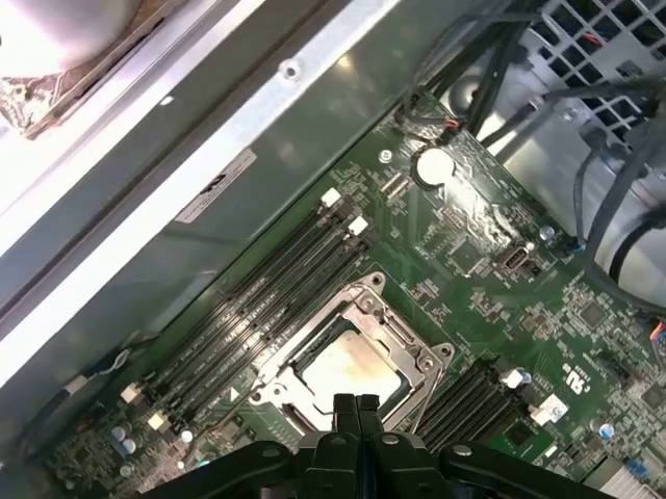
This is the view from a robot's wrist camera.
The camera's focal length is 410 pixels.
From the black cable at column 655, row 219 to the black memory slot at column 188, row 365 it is 11.0 inches.
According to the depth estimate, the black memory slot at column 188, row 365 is 9.0 inches from the camera.
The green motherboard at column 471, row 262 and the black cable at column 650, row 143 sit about 3.8 inches from each other.
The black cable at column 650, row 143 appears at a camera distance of 6.4 inches.
